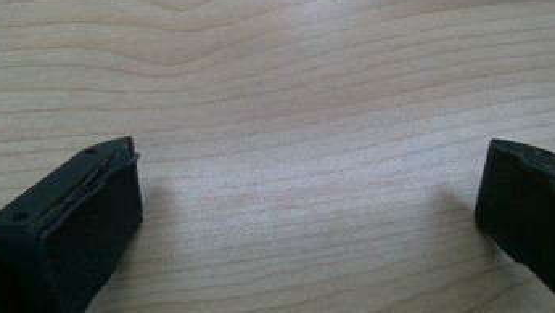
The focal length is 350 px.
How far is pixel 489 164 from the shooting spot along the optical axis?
0.081 m

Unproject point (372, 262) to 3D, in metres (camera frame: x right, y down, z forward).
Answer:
(0.025, 0.028, 0.095)

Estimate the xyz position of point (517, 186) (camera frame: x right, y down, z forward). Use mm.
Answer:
(51, 6, 75)

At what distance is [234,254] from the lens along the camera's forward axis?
0.311ft

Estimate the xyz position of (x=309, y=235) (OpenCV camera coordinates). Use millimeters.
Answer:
(9, 22, 97)

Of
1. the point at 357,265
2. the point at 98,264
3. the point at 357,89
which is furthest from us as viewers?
the point at 357,89

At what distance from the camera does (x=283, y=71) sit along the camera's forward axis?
11.8cm

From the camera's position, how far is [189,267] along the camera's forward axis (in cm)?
9.3

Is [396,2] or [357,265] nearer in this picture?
[357,265]

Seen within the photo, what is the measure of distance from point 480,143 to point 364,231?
0.048 m

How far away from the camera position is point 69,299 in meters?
0.062

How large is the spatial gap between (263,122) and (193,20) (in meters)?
0.050

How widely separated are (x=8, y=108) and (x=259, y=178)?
0.086 m

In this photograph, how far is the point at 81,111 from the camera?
0.364 feet

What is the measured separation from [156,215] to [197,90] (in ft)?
0.140

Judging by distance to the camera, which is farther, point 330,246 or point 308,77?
point 308,77

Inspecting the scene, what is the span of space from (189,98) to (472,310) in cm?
10.1

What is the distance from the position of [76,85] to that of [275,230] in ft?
0.269

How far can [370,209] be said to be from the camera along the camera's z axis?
10.0 centimetres

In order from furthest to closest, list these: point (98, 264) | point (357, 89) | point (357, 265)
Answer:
1. point (357, 89)
2. point (357, 265)
3. point (98, 264)

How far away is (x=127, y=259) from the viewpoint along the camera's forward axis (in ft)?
0.309

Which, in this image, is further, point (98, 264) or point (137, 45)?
point (137, 45)

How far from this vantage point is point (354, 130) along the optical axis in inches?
4.33
